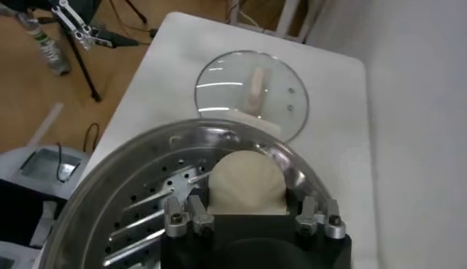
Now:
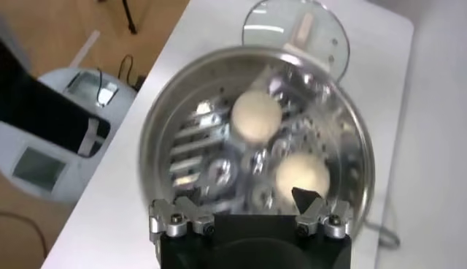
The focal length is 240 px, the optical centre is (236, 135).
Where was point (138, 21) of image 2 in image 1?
[102, 89]
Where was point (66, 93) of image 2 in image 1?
[19, 176]
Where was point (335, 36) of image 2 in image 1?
[290, 85]
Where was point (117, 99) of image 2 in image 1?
[76, 174]
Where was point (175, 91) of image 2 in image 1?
[98, 186]
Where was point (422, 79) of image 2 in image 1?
[385, 115]
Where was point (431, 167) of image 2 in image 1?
[418, 214]
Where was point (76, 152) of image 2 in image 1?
[27, 244]
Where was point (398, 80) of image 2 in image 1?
[362, 118]
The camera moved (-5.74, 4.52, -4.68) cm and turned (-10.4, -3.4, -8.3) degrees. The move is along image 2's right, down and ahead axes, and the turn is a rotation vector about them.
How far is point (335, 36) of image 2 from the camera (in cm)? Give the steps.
Match in image 1: (290, 85)
Lens distortion: small
Corrected for the turn = (290, 85) rotated by (10.4, 3.4, 8.3) degrees = (319, 46)
Shift in x = 319 - 335 = -16 px
Pixels from centre = 319 - 236 = 83 px
Depth = (focal length * move right - pixels from centre * move ahead) / shift = (240 * (-5.74) - 83 * (-4.68)) / (-16) = (-1377.6 - (-388.44)) / (-16) = -989.16 / (-16) = 61.8 cm
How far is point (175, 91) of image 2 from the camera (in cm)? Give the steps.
Match in image 1: (98, 186)
Lens distortion: small
Corrected for the turn = (98, 186) rotated by (10.4, 3.4, 8.3) degrees = (116, 123)
Shift in x = 116 - 175 = -59 px
Pixels from centre = 116 - 236 = -120 px
Depth = (focal length * move right - pixels from centre * move ahead) / shift = (240 * (-5.74) - (-120) * (-4.68)) / (-59) = (-1377.6 - 561.6) / (-59) = -1939.2 / (-59) = 32.9 cm
